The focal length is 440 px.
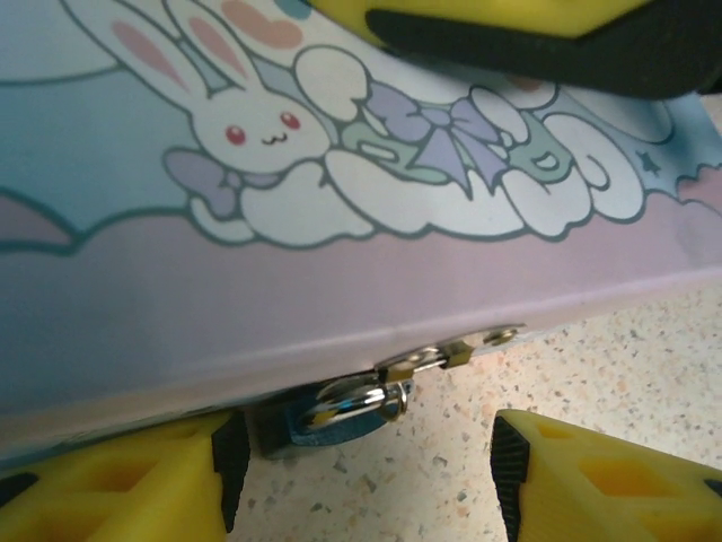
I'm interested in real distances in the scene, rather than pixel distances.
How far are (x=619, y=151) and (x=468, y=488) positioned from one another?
93mm

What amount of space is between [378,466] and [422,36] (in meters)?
0.10

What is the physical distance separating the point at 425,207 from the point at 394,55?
0.02m

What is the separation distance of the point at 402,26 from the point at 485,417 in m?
0.11

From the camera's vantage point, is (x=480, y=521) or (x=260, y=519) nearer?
(x=260, y=519)

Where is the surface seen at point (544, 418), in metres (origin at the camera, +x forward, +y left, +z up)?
(0.083, -0.035, -0.028)

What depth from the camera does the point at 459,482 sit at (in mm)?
118

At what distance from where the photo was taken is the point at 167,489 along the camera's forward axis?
0.06 m

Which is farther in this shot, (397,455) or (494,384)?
(494,384)

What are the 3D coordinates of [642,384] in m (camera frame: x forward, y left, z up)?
(0.166, -0.108, -0.044)

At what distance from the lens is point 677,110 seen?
0.270ft

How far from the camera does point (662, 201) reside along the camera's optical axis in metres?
0.07

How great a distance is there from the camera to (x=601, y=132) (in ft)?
0.23

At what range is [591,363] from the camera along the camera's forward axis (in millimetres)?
159

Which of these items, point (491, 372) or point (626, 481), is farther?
point (491, 372)

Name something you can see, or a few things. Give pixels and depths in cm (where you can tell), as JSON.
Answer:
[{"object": "tiny dark bluish metal padlock", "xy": [339, 411], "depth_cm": 8.2}, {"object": "small metal hasp", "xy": [451, 352]}]

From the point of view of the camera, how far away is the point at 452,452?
12.1 cm

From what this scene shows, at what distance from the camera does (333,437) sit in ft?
0.32
